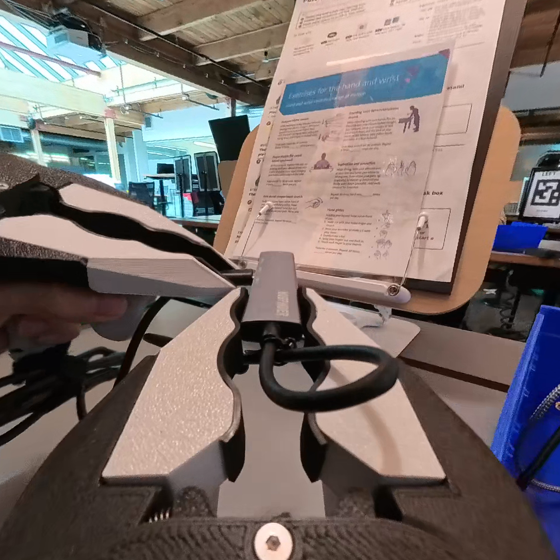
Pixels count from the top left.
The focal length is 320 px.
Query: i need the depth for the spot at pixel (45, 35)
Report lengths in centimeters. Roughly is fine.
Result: roughly 478 centimeters
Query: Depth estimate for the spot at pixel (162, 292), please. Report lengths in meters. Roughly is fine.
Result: roughly 0.15 meters
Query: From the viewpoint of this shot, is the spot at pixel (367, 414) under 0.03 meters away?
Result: no
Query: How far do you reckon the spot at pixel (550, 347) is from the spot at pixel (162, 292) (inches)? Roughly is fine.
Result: roughly 14 inches
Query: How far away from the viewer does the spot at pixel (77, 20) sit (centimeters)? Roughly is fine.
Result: roughly 453 centimeters
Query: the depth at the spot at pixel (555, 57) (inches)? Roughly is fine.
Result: roughly 211 inches
